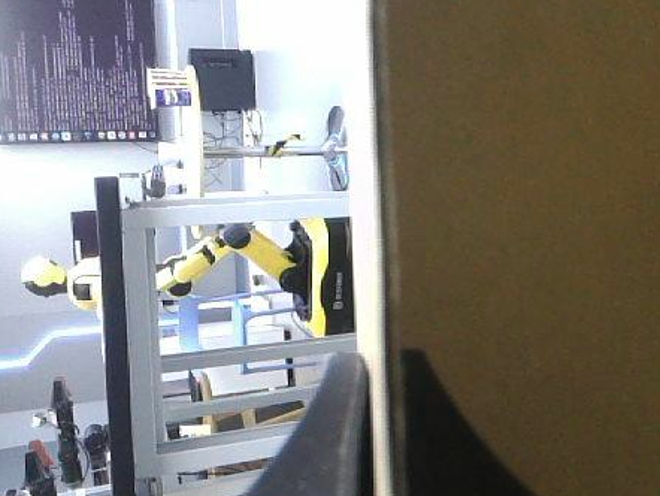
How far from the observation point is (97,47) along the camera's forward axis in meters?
3.858

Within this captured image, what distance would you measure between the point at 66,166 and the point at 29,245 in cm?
46.1

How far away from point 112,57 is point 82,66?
0.506 feet

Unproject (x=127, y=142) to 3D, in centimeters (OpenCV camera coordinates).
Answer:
(-108.2, -56.9, 402.2)

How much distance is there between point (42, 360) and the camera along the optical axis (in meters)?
4.148

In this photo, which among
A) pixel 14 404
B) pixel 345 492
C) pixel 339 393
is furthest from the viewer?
pixel 14 404

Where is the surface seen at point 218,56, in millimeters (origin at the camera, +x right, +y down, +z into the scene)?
(-571, -990, 3801)

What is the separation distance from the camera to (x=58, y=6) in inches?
148.94

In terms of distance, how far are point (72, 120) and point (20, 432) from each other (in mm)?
1708

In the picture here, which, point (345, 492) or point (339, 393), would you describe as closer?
point (345, 492)

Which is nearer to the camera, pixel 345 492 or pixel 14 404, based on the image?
pixel 345 492

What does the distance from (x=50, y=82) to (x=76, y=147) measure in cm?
34.9

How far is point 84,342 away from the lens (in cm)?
417.7

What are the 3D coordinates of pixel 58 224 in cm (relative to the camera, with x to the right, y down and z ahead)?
(-143.2, -12.7, 402.6)

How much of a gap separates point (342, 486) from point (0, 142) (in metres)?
4.160

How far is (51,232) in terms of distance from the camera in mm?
4025

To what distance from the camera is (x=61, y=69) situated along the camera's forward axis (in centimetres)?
384.0

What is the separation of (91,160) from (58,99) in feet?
1.148

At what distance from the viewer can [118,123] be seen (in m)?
3.950

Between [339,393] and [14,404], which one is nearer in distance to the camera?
[339,393]

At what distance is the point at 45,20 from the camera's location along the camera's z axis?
3.779 meters

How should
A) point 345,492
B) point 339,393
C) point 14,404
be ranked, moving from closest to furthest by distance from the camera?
point 345,492 → point 339,393 → point 14,404

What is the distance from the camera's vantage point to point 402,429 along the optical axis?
0.093 meters
